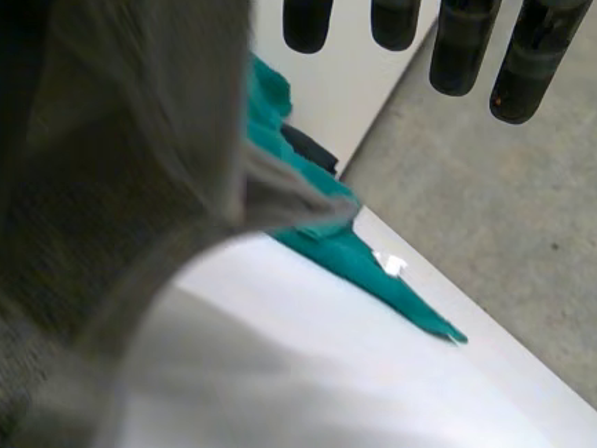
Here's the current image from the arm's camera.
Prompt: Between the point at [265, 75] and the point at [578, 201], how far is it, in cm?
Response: 39.6 cm.

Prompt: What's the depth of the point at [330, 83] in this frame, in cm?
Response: 78.9 cm.

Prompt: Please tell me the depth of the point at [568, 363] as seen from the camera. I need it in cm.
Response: 51.9 cm.

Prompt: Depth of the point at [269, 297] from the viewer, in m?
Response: 0.296 m.

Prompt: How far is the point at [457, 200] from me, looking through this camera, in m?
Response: 0.683 m.

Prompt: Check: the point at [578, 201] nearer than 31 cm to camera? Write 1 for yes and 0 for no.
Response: 0

